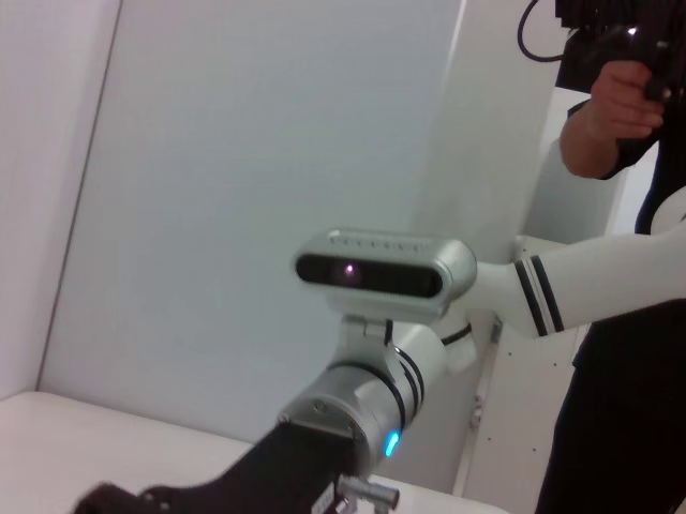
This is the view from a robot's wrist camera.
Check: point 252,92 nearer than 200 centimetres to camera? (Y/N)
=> Y.
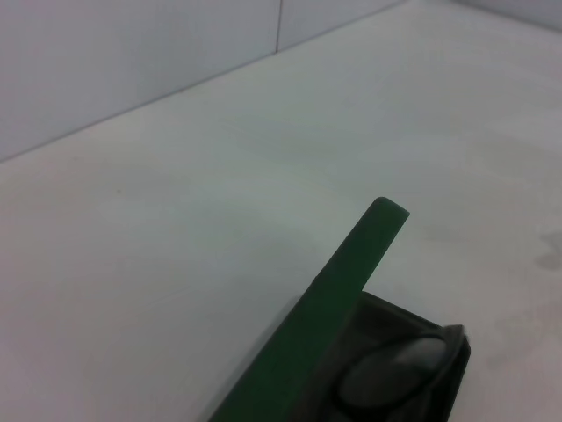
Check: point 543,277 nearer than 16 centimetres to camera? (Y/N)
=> N.
